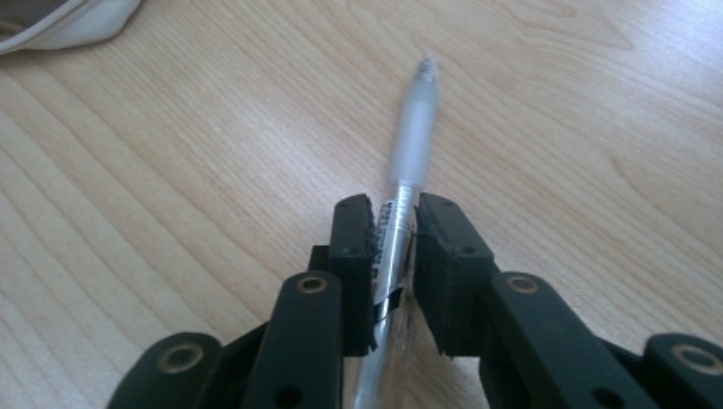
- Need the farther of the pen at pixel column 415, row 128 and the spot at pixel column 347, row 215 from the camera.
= pen at pixel column 415, row 128
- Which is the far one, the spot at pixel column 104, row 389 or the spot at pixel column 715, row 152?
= spot at pixel column 715, row 152
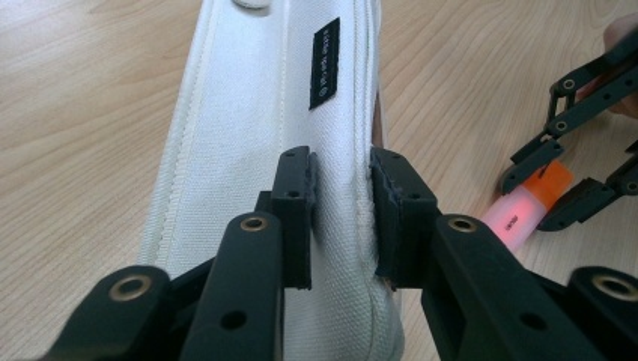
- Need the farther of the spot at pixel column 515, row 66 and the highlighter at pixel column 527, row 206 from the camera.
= spot at pixel column 515, row 66
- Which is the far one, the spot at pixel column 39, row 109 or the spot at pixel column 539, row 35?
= spot at pixel column 539, row 35
